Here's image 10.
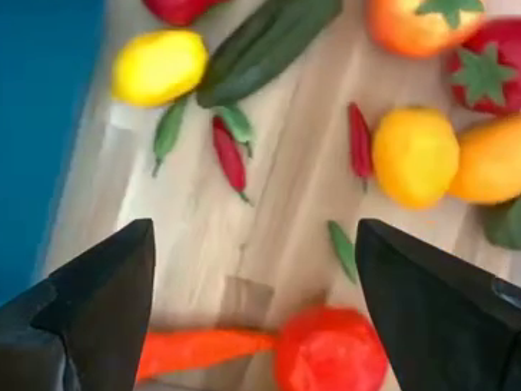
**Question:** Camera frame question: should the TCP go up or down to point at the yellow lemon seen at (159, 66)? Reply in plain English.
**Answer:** In the wrist camera frame, the gripper points at the yellow lemon seen at (159, 66) by going up.

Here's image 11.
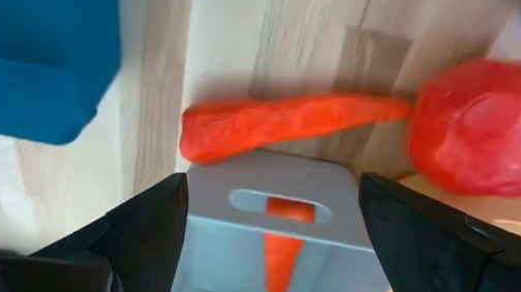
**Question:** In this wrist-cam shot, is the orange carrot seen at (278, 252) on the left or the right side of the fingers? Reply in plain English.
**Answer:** Horizontally, the orange carrot seen at (278, 252) is offset from the gripper to the right.

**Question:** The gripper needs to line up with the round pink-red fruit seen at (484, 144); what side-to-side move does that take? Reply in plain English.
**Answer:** In the left-right direction, the round pink-red fruit seen at (484, 144) is displaced from the claw by 110 millimeters right.

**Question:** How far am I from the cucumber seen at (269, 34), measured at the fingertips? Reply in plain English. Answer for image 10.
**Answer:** The cucumber seen at (269, 34) is located 230 millimeters from the end effector's fingertips.

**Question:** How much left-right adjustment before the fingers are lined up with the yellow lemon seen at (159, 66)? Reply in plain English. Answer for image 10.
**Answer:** The side offset from the fingertips to the yellow lemon seen at (159, 66) works out to 45 millimeters left.

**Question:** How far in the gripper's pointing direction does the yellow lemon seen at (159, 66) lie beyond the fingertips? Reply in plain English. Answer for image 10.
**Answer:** The approach depth from the fingertips to the yellow lemon seen at (159, 66) is about 199 millimeters.

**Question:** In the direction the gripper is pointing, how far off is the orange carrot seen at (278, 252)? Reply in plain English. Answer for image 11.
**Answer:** Along the tool axis, the orange carrot seen at (278, 252) sits beyond the tool tip by 116 millimeters.

